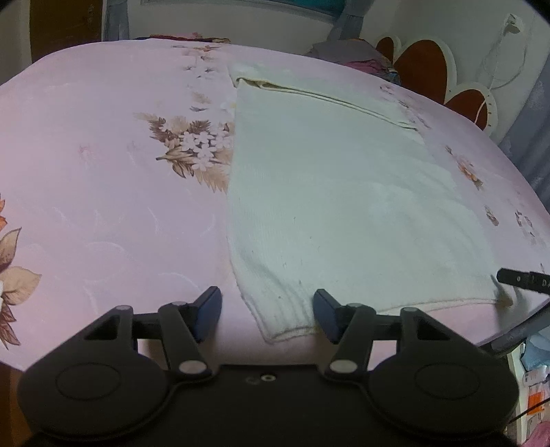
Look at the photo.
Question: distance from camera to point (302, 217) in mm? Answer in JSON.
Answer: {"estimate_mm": 210}

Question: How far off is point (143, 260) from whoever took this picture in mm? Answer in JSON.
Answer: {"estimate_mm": 155}

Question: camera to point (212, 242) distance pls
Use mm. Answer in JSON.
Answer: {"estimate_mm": 176}

